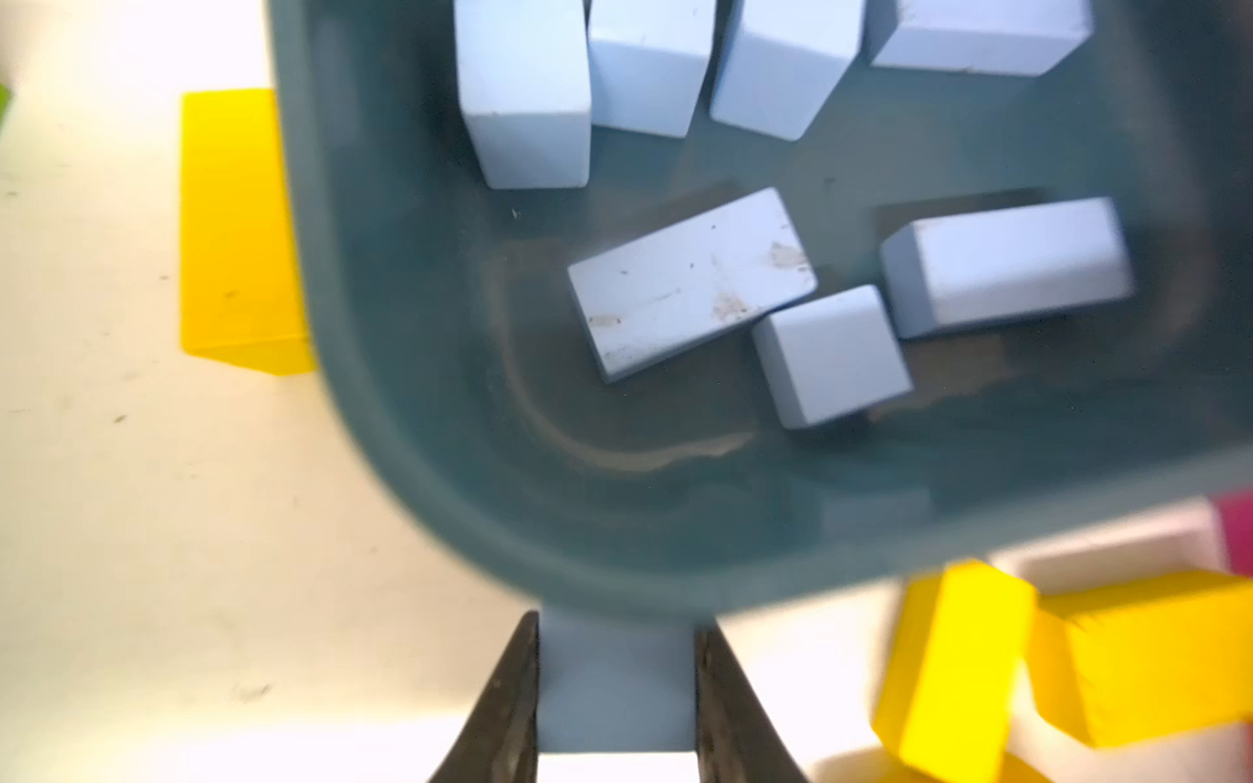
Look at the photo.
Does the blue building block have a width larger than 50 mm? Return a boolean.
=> false
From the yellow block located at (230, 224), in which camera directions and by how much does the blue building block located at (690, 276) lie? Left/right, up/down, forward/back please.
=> right: 103 mm, down: 6 mm and forward: 19 mm
